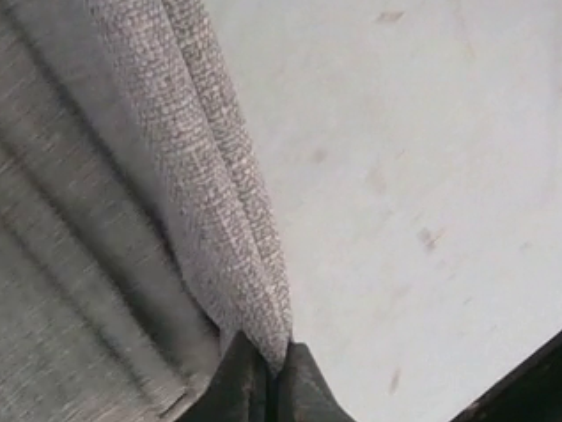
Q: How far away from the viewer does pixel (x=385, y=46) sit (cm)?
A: 18.0
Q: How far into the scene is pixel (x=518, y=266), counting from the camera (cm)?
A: 21.7
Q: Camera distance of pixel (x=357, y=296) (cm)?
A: 19.2
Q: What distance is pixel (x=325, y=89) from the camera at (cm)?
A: 17.4
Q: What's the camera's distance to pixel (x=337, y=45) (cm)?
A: 17.4
